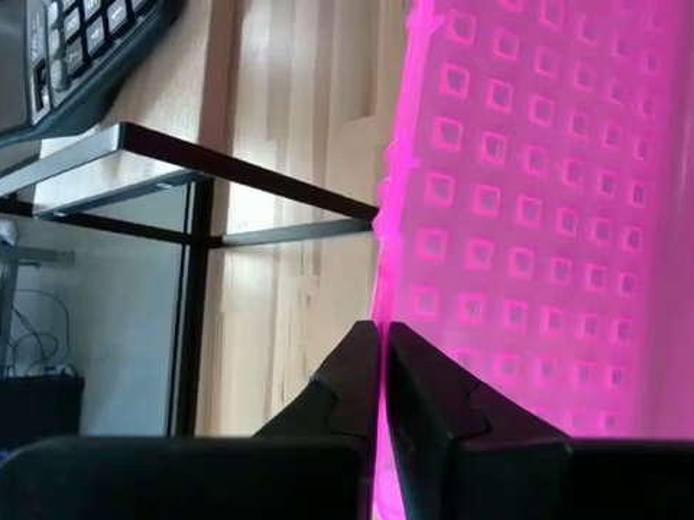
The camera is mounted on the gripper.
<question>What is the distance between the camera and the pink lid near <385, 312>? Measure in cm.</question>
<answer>10.7 cm.</answer>
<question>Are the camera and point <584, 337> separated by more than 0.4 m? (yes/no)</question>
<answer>No.</answer>
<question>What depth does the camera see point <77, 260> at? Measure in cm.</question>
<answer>203.6 cm.</answer>
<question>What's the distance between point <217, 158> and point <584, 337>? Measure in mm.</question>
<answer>164 mm.</answer>
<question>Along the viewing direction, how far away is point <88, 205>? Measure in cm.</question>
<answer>27.3 cm.</answer>
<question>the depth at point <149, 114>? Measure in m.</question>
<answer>0.226 m.</answer>
